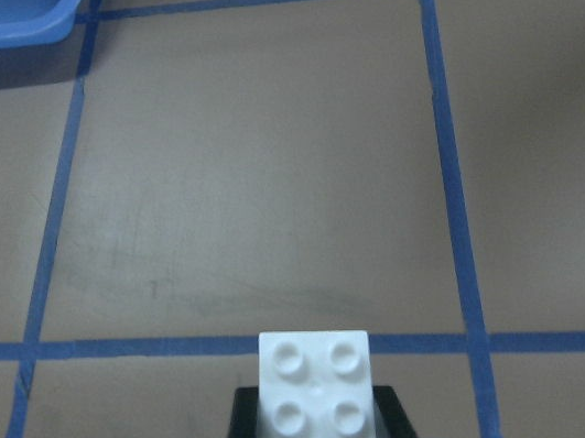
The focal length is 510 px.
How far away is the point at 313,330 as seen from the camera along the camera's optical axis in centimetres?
26.6

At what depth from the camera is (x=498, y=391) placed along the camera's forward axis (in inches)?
9.61

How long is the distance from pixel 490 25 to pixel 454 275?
17.2 centimetres

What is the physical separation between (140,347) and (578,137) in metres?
0.27

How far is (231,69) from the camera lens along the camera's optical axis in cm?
34.6

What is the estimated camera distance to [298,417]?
5.51 inches

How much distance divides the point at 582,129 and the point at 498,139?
0.151 feet

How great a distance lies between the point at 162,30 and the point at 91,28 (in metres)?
0.06

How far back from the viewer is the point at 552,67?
0.32m

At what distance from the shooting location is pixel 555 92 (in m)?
0.31

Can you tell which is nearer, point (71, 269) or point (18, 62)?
point (71, 269)

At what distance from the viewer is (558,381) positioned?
0.797 ft

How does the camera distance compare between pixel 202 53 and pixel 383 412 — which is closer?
pixel 383 412

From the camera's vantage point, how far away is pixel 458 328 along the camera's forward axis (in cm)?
25.8

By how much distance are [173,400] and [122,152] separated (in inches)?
6.30

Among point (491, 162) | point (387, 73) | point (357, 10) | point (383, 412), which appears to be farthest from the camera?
point (357, 10)

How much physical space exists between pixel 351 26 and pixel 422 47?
0.163 ft

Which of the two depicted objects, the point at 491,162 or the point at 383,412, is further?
the point at 491,162

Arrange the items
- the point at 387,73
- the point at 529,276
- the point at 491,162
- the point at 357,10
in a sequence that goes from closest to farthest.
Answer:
1. the point at 529,276
2. the point at 491,162
3. the point at 387,73
4. the point at 357,10

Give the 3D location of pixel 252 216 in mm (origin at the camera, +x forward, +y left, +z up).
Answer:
(298, 23, 2)

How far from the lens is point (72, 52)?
0.37 m

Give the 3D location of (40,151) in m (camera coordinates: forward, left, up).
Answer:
(0.336, 0.167, 0.045)

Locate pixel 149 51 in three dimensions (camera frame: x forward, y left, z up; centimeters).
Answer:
(36.2, 10.1, 11.8)
